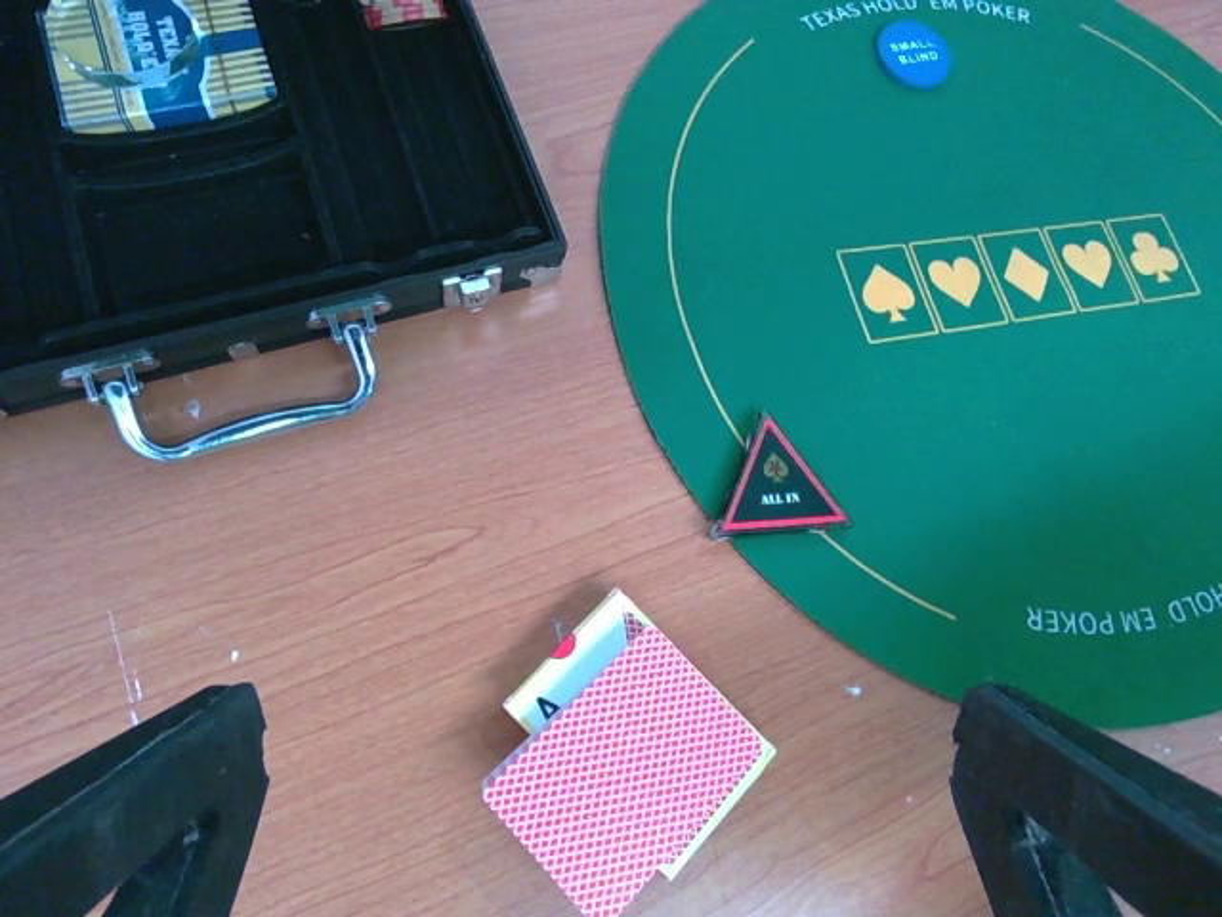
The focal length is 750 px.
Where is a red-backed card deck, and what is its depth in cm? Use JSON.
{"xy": [613, 793], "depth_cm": 27.3}
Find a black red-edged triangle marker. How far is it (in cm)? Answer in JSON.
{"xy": [778, 495], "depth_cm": 34.0}
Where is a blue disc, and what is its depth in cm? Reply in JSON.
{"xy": [913, 52], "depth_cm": 45.2}
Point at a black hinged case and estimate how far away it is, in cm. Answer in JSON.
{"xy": [180, 247], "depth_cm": 32.5}
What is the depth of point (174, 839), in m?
0.08
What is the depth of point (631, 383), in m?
0.36
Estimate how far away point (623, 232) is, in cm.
38.2
